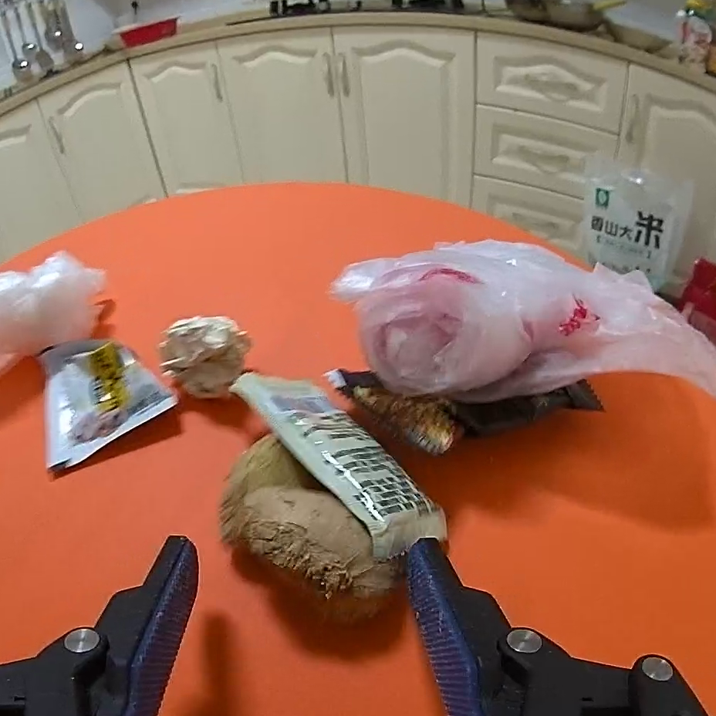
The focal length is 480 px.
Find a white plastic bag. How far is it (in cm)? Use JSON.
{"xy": [13, 313], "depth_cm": 18.4}
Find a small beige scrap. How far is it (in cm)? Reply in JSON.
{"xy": [201, 348], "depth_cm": 16.3}
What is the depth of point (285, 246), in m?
0.244
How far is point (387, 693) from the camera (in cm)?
10.8
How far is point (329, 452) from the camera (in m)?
0.127
